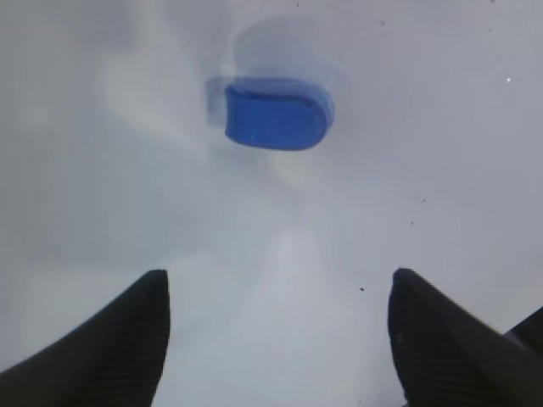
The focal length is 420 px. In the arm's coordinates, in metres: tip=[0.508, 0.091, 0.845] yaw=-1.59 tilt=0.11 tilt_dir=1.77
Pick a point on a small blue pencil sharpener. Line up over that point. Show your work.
Small blue pencil sharpener: at (274, 114)
Spot straight below the gripper: (295, 200)
Error right in the picture ≈ -0.006 m
Error up in the picture ≈ 0.046 m
Picture right, in the arm's axes = (cos(yaw), sin(yaw)) = (cos(-1.59), sin(-1.59)) = (-0.019, -1.000)
Picture up, in the arm's axes = (-sin(yaw), cos(yaw)) = (1.000, -0.019)
Move = error right · picture right + error up · picture up = -0.006 · (-0.019, -1.000) + 0.046 · (1.000, -0.019) = (0.046, 0.005) m
New position = tip + move = (0.508, 0.091) + (0.046, 0.005) = (0.554, 0.096) m
Length of the move = √(0.046² + 0.005²) = 0.046 m
Lined up before moving (within 0.02 m)? 0.046 ≥ 0.02, so no
